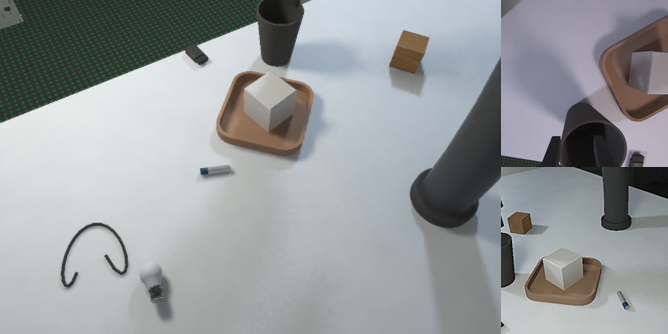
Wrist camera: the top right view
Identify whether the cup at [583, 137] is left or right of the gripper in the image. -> right
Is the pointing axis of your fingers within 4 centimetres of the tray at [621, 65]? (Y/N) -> N
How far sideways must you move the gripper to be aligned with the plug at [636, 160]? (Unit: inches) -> right by 4.5
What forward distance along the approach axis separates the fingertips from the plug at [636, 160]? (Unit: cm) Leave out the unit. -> 11.8
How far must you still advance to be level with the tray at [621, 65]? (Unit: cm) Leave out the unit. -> 12.5
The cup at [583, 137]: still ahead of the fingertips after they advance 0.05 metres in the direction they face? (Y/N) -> Y
